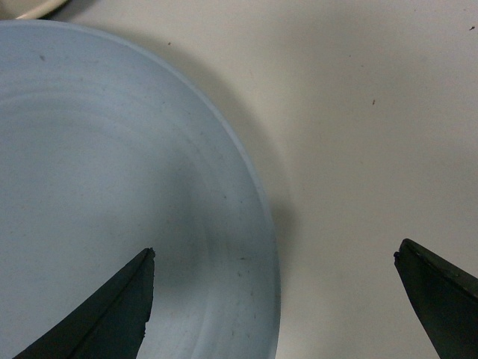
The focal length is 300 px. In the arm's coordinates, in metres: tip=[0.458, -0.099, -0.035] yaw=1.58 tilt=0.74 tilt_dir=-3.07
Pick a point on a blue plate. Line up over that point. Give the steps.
Blue plate: pixel (113, 186)
Where the gripper would land: (261, 249)
Offset right in the picture ≈ -0.070 m
Offset up in the picture ≈ 0.028 m
Picture right, in the arm's axes = (cos(yaw), sin(yaw)) = (cos(1.58), sin(1.58)) = (-0.009, 1.000)
Picture up, in the arm's axes = (-sin(yaw), cos(yaw)) = (-1.000, -0.009)
Move = offset right × picture right + offset up × picture up = -0.070 × (-0.009, 1.000) + 0.028 × (-1.000, -0.009) = (-0.027, -0.070) m
New position = tip + move = (0.458, -0.099) + (-0.027, -0.070) = (0.431, -0.169) m
Length of the move = √((-0.027)² + (-0.070)²) = 0.075 m
Lined up to begin with (within 0.02 m)? 0.075 ≥ 0.02, so no
